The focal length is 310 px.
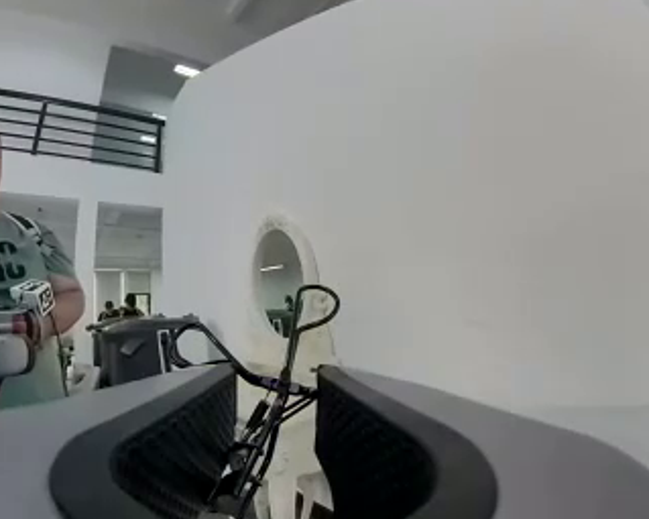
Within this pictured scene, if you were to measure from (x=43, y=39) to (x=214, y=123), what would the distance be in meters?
3.384

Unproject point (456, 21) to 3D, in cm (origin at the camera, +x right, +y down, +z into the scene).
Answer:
(49.6, -82.1, 87.4)

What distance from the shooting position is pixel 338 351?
1.323 meters

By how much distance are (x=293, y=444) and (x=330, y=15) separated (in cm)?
192.2

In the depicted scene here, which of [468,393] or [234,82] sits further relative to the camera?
[234,82]

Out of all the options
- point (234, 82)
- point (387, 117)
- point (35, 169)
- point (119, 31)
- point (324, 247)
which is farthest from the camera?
point (119, 31)

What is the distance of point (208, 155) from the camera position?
2362 mm

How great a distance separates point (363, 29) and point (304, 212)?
35.89 inches

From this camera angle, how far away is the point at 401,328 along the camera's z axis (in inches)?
43.39

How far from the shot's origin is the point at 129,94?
3.661m

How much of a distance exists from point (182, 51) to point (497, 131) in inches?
197.16

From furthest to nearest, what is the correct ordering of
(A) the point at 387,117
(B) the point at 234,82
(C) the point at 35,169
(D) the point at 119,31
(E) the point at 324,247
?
(D) the point at 119,31
(C) the point at 35,169
(B) the point at 234,82
(E) the point at 324,247
(A) the point at 387,117

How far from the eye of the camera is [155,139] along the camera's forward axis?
139.79 inches

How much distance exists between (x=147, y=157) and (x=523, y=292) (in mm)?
4137

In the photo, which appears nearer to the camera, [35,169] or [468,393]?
[468,393]

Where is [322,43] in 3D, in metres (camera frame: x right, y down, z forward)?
(0.015, -1.111, 1.369)

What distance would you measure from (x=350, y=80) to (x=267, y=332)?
1.326 meters

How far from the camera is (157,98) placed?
396.0 centimetres

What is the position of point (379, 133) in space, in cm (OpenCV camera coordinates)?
(22.6, -49.4, 115.3)

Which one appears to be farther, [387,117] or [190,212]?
[190,212]

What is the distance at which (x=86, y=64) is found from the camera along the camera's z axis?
295.4 cm

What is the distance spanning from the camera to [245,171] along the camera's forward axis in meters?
1.908

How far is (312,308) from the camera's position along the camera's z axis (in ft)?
4.604
